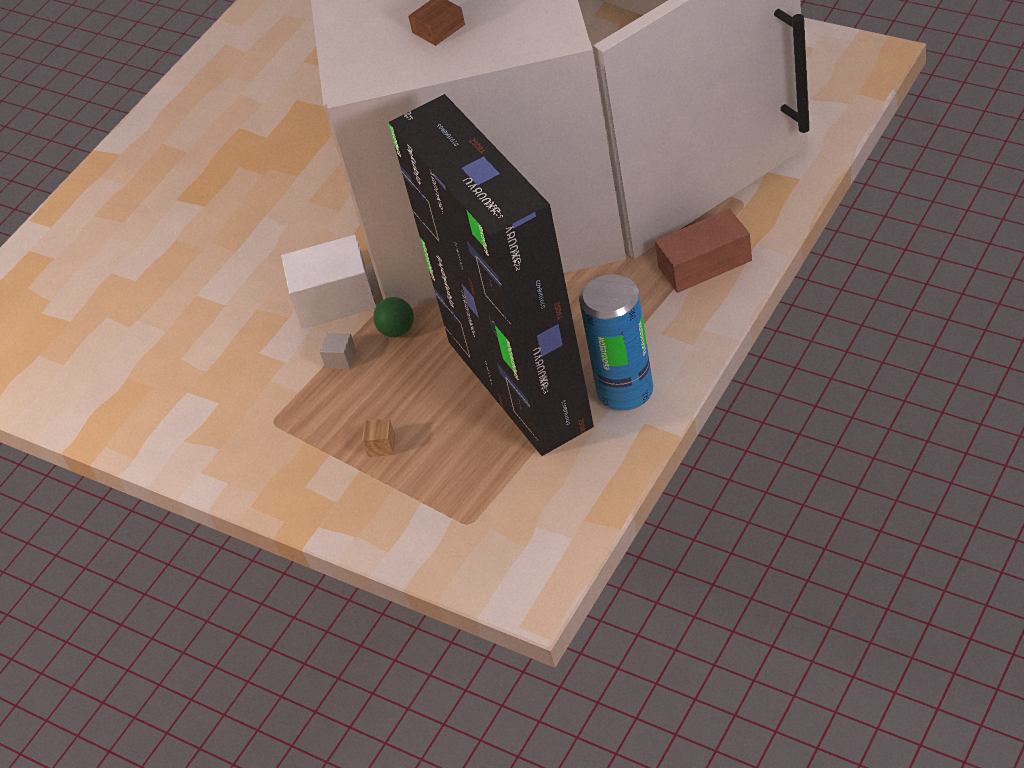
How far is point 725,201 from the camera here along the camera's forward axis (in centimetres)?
185.2

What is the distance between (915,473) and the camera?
7.902 ft

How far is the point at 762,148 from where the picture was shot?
1.837m

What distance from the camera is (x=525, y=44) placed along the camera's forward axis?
5.393 ft

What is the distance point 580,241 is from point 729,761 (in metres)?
0.728

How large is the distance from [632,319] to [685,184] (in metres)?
0.244

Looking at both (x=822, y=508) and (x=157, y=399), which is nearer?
(x=157, y=399)

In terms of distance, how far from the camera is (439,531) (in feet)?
5.364

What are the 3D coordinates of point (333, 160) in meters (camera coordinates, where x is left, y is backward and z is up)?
(0.194, -1.990, 0.243)

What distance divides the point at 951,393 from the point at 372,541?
1.120m

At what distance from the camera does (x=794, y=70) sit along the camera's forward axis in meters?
1.798

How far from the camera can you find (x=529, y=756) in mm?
2224

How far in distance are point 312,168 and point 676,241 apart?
1.457 ft

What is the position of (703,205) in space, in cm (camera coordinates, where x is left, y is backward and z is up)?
(-19.2, -183.2, 17.9)

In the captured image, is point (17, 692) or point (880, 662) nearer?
point (880, 662)

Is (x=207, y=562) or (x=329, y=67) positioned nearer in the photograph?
(x=329, y=67)

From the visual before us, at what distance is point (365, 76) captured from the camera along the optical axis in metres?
1.650
